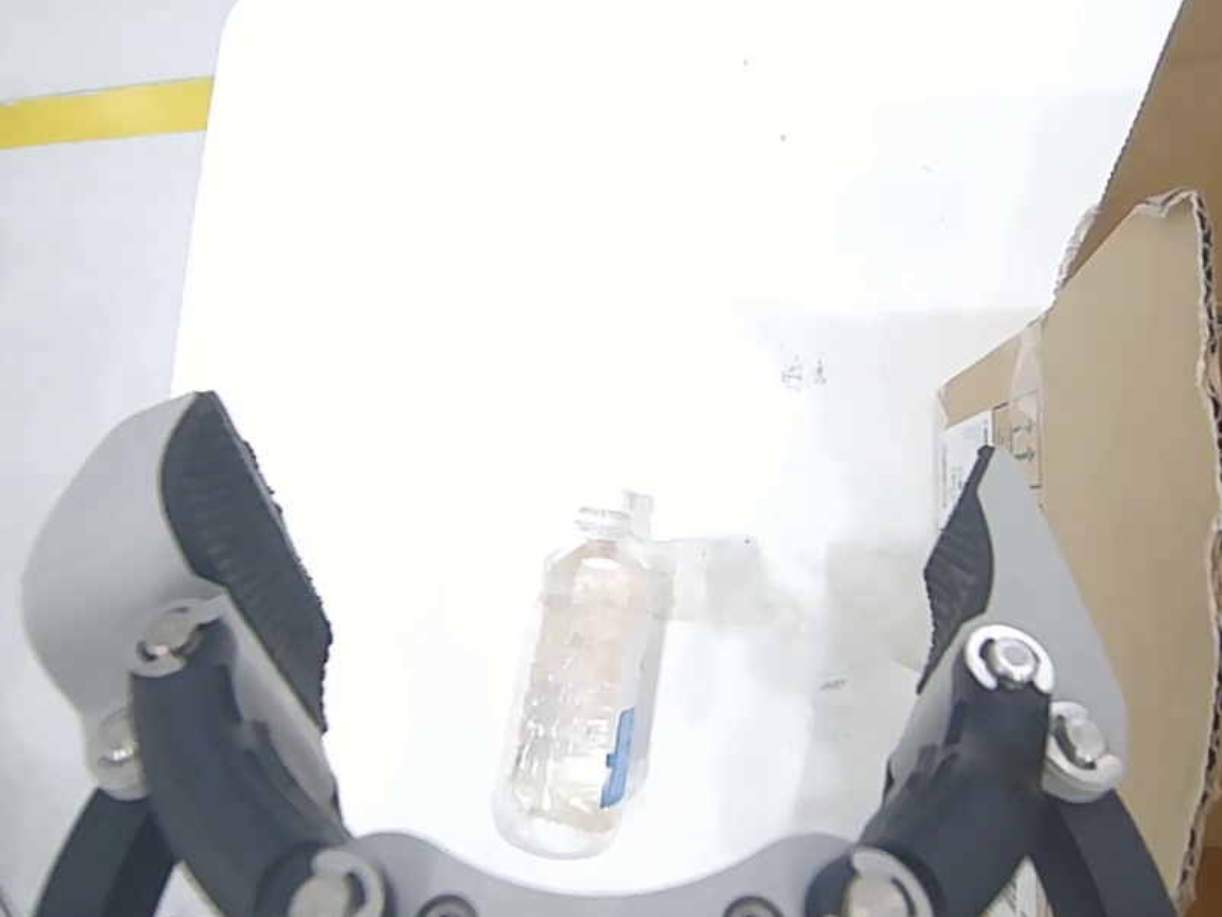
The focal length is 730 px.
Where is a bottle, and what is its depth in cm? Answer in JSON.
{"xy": [576, 712], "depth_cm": 40.7}
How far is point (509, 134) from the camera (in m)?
0.453
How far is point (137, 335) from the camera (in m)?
1.212
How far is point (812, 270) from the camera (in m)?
0.408
